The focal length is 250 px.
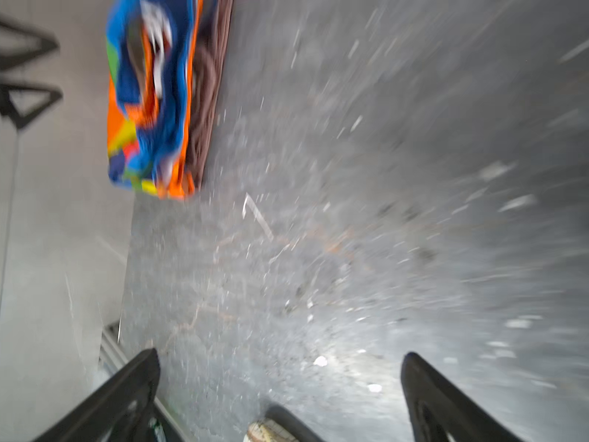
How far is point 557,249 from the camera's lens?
0.163 meters

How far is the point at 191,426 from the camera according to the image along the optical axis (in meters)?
0.356

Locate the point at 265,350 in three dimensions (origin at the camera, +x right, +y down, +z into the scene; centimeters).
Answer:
(-3.4, 14.1, 28.7)

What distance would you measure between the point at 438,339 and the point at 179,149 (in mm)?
351

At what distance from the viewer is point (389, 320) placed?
21.5 centimetres

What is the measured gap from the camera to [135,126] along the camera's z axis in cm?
32.9

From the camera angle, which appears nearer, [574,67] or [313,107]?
[574,67]

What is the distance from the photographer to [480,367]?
0.589 feet

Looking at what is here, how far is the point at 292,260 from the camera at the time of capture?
0.275 meters

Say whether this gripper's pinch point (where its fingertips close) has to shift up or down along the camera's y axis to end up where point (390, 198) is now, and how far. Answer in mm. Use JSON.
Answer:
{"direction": "up", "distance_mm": 69}

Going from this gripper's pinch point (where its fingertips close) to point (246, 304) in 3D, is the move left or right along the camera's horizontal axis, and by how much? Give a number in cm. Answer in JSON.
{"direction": "left", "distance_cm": 5.6}

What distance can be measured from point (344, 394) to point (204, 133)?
0.355 meters

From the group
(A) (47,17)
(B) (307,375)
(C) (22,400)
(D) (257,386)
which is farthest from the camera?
(C) (22,400)

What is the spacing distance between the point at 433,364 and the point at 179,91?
15.49 inches

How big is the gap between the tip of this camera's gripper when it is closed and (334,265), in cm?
15.8

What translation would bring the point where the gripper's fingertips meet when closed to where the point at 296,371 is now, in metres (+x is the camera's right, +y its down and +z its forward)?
(0.008, 0.098, 0.168)

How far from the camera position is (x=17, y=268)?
449mm

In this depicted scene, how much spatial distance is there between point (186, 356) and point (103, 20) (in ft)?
2.127

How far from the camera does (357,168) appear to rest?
0.239 meters

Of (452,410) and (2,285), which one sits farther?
(2,285)

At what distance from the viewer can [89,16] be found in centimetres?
48.0

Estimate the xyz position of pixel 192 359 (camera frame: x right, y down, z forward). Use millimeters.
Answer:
(-154, 195, 366)

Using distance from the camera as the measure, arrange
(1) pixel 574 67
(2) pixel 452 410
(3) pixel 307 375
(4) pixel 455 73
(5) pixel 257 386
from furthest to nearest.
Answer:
(5) pixel 257 386 → (3) pixel 307 375 → (4) pixel 455 73 → (1) pixel 574 67 → (2) pixel 452 410

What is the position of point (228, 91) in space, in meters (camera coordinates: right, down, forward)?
(-0.098, -0.178, 0.358)

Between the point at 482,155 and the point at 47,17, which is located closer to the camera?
the point at 482,155

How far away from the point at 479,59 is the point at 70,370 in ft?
2.797

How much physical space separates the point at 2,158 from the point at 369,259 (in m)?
0.633
